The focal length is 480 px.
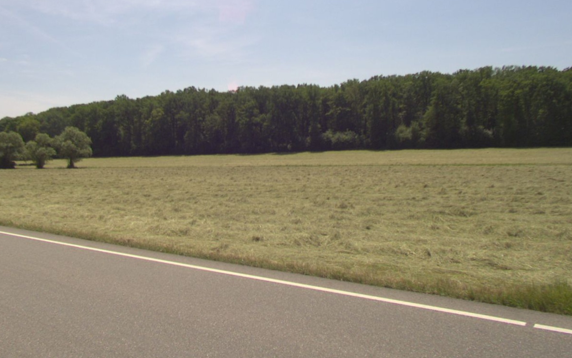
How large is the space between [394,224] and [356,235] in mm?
2939

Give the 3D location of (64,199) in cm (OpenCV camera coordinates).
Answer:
(-1690, 157, 3508)

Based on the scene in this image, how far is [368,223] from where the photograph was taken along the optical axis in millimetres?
18931

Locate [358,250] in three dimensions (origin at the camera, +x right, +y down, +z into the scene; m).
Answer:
(1.94, 1.90, 13.56)

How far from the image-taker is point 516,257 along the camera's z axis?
12306 mm

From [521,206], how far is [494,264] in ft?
43.4

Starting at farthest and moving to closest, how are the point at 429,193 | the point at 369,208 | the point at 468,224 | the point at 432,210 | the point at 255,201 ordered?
the point at 429,193, the point at 255,201, the point at 369,208, the point at 432,210, the point at 468,224

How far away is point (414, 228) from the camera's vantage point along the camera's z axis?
18.2m

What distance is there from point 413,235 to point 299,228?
12.4 ft

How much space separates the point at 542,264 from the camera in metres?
11.6

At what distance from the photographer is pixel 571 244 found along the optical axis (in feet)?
47.5

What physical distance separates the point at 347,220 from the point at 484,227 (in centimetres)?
531

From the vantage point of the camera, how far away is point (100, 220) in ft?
73.1

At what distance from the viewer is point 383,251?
13428 mm

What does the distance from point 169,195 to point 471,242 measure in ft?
91.5

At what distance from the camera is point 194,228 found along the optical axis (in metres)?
18.9

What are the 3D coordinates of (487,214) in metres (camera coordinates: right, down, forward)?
(8.45, 1.44, 21.65)

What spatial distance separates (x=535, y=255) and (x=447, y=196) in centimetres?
1930

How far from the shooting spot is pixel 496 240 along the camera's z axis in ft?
46.4

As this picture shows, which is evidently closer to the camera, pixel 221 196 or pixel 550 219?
pixel 550 219

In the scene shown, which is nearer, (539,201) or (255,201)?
(539,201)

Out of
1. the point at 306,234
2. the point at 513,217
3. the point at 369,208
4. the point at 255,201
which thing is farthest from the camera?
the point at 255,201

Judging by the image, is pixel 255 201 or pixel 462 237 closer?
pixel 462 237
